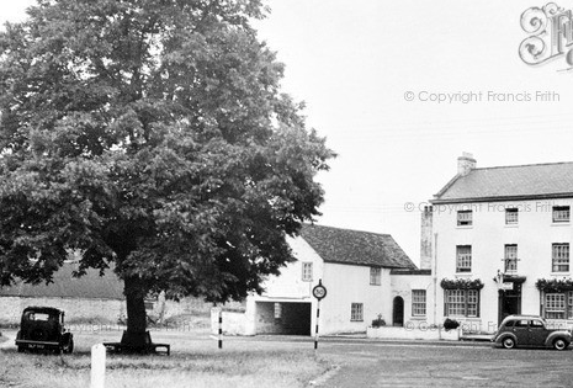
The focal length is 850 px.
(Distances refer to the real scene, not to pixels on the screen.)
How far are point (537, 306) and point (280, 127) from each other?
28276mm

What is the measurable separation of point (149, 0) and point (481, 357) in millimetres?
17456

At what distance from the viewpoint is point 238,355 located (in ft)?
97.8

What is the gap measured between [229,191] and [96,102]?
540 centimetres

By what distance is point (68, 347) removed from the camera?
102ft

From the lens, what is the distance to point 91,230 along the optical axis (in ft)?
85.1

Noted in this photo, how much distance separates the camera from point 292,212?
92.2 feet

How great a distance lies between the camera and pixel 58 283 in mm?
69253

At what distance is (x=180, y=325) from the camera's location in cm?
7310

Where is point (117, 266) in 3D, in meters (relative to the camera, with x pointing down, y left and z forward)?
(2.38, 5.53, 27.97)

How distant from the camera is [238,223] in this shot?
87.7ft

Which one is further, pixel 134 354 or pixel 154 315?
pixel 154 315

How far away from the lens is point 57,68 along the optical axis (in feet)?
90.4

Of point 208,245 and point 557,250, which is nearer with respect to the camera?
point 208,245

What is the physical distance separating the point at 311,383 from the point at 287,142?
8.79 metres

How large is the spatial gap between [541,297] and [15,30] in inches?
1343

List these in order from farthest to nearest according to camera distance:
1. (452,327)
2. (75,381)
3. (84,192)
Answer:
(452,327) → (84,192) → (75,381)

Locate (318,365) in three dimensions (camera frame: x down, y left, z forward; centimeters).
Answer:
(509, -95, 2508)

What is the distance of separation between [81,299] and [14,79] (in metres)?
43.8

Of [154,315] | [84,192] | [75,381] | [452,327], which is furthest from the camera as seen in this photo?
[154,315]

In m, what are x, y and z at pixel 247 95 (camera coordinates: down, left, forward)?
(-3.26, 1.30, 28.14)

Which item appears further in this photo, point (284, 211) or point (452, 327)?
point (452, 327)

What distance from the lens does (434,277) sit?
54.3 meters
